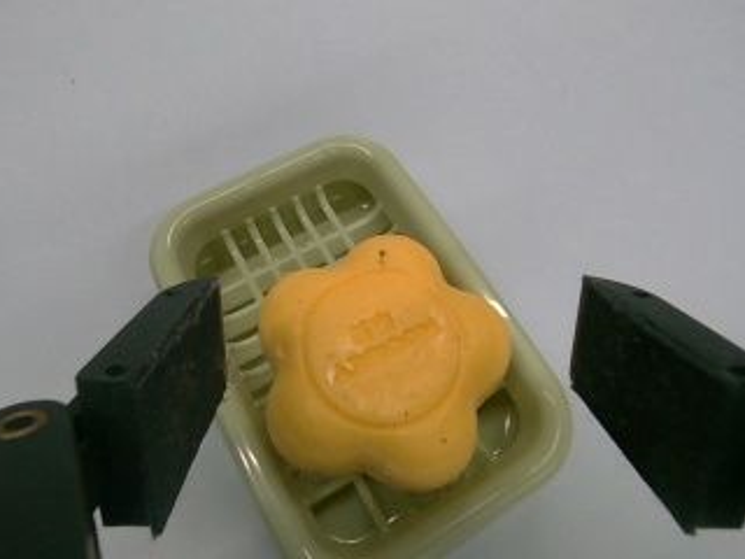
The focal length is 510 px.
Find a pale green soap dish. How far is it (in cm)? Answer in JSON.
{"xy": [285, 217], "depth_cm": 17.3}
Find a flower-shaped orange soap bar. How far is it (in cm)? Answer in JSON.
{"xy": [387, 345], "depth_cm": 11.2}
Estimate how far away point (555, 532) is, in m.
0.15
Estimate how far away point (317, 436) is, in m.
0.11
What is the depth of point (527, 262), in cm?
18.6
